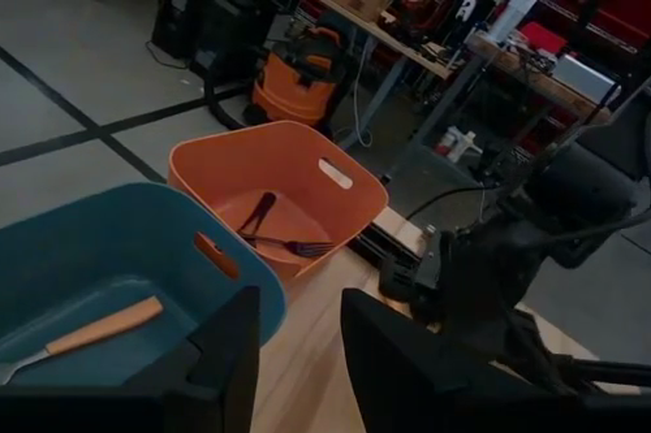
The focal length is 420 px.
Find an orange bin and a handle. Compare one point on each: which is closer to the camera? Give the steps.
Orange bin: at (276, 157), depth ≈ 61.0 cm
Handle: at (124, 320), depth ≈ 39.7 cm
Compare the depths: 39.7 < 61.0
Closer to the camera: handle
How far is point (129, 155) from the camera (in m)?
1.953
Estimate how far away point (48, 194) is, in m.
1.588
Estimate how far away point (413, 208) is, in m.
2.529
